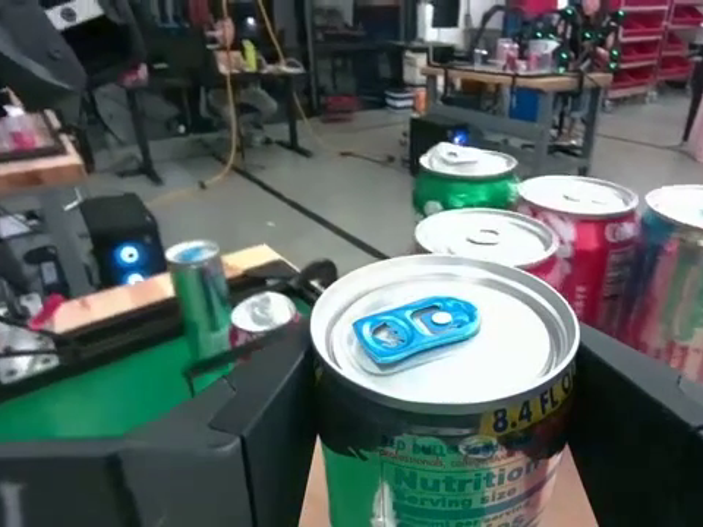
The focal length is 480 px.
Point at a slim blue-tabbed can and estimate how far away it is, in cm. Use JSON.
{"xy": [445, 384], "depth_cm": 7.8}
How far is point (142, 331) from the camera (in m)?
0.57
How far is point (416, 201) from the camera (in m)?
0.27
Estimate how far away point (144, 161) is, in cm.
366.7
